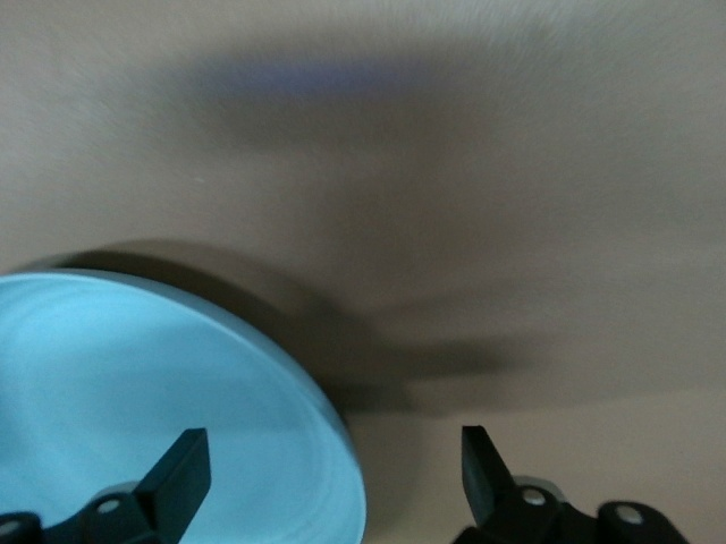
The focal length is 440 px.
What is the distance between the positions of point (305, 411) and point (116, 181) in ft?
0.378

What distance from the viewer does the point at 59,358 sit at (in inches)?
7.47

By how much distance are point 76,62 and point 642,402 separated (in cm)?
23.5

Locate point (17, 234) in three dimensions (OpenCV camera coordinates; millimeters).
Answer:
(-134, -15, 167)

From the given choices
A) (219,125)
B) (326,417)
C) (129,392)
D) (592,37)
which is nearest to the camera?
(592,37)

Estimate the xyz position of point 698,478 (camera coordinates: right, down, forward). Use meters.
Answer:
(0.140, 0.087, 0.184)

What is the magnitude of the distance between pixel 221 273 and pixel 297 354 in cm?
4.4

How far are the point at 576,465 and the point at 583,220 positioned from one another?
11.2 centimetres

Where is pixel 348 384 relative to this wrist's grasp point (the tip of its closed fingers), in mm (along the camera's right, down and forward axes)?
(4, -14, 19)

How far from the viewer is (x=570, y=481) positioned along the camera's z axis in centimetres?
19.2

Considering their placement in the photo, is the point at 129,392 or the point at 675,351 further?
the point at 129,392

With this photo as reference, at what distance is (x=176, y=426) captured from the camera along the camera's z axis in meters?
0.200

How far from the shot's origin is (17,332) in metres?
0.184

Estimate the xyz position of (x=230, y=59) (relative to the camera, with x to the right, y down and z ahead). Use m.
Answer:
(-0.041, -0.065, 0.133)

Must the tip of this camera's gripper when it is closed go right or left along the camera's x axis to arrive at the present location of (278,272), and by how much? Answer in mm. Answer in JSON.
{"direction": "left", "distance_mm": 22}

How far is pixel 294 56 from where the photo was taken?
5.14 inches

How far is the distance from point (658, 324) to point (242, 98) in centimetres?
16.2

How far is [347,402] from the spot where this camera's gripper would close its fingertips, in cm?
2.4

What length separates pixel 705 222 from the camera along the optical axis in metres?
0.138

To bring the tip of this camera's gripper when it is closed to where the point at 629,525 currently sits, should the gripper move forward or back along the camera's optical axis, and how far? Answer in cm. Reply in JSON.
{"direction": "back", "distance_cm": 7.2}

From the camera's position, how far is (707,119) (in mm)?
126

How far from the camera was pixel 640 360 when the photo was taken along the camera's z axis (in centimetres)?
16.2

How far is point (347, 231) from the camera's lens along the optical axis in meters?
0.154

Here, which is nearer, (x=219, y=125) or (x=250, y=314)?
(x=219, y=125)

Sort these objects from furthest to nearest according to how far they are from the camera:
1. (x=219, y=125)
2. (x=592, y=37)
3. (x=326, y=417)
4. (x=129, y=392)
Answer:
(x=129, y=392) > (x=326, y=417) > (x=219, y=125) > (x=592, y=37)

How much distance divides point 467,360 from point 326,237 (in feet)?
0.240
